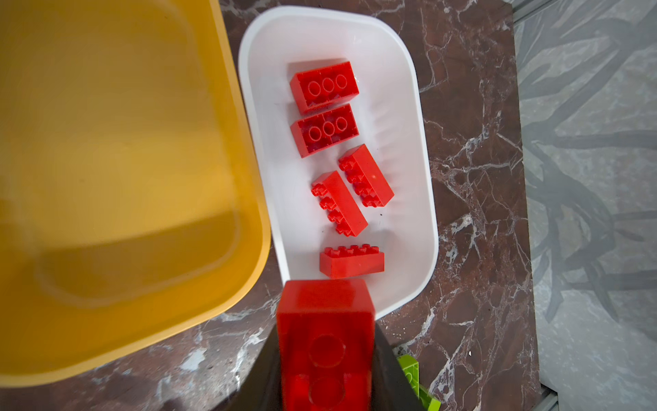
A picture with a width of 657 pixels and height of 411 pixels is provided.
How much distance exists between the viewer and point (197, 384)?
8.07 inches

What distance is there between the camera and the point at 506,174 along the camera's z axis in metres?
0.40

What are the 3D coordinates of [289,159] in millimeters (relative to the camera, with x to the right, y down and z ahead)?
(-39, -43, 234)

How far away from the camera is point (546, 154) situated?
1.449 feet

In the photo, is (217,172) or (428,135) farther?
(428,135)

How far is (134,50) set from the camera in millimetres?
179

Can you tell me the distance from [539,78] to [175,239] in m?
0.63

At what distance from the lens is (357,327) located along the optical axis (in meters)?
0.07

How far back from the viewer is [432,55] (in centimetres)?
32.4

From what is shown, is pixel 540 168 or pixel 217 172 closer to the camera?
pixel 217 172

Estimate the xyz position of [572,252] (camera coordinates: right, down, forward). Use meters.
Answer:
(0.459, 0.083, 0.430)

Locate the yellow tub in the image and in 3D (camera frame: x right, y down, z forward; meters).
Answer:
(117, 160), at (-0.161, -0.031, 0.176)

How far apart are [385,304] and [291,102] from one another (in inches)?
8.10

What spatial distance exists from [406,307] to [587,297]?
39.0 cm

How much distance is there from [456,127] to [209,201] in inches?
13.66

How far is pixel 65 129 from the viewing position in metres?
0.16

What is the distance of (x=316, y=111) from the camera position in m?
0.24

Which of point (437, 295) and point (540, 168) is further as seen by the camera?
point (540, 168)
